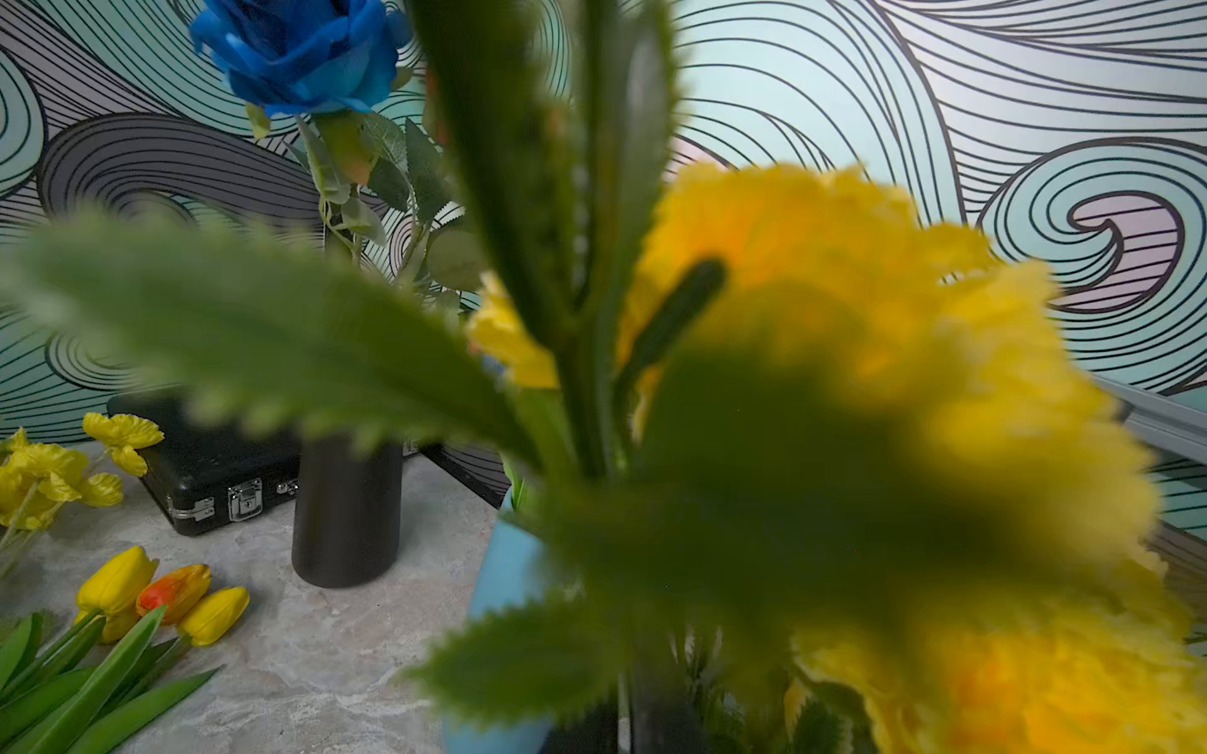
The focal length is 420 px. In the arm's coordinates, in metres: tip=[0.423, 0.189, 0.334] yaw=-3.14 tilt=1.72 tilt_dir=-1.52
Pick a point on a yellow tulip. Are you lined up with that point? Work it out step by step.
Yellow tulip: at (215, 614)
Going straight down, the gripper lands: below the picture
Gap right in the picture ≈ -0.260 m
Gap up in the picture ≈ 0.202 m
Picture right, in the arm's axes = (cos(yaw), sin(yaw)) = (cos(-3.14), sin(-3.14)) = (-1.000, -0.002)
Picture up, in the arm's axes = (-sin(yaw), cos(yaw)) = (0.002, -1.000)
Move = gap right · picture right + gap up · picture up = -0.260 · (-1.000, -0.002) + 0.202 · (0.002, -1.000) = (0.260, -0.201) m
Target = tip + move = (0.423, 0.189) + (0.260, -0.201) = (0.683, -0.012) m
Distance to move = √(0.260² + (-0.201)²) = 0.329 m
Lined up (within 0.02 m)? 0.329 ≥ 0.02, so no
